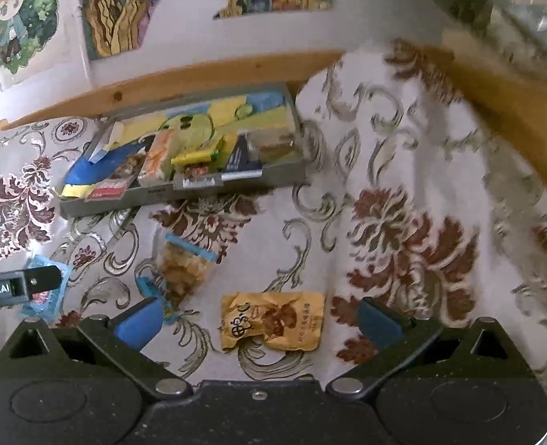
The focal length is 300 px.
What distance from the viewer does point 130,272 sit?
0.317m

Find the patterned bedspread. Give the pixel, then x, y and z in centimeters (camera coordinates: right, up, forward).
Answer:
[397, 211], at (10.9, 1.0, 24.7)

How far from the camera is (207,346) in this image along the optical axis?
0.261 metres

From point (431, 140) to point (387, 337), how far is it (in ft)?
0.817

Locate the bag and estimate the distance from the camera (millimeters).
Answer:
(184, 272), 316 millimeters

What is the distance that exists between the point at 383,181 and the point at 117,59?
58.4 centimetres

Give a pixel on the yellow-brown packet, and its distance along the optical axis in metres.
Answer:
(273, 326), 0.259 metres

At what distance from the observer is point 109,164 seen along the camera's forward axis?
0.450 m

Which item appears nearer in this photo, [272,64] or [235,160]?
[235,160]

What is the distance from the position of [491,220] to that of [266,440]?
0.235 m

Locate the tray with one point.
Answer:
[192,195]

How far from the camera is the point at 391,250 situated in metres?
0.243

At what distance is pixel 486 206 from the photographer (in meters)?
0.202

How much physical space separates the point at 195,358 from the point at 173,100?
45.6 cm

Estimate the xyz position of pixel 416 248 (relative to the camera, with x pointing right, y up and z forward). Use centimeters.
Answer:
(11.4, -2.0, 21.9)

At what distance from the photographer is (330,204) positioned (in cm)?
33.8

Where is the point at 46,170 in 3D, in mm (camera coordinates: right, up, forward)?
(-377, 89, 393)

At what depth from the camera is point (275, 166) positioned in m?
0.338

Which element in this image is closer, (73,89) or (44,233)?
(44,233)

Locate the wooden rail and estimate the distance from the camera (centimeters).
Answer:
(216, 70), 49.1 centimeters

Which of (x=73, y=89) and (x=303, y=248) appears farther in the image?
(x=73, y=89)

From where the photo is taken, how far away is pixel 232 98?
0.517 m
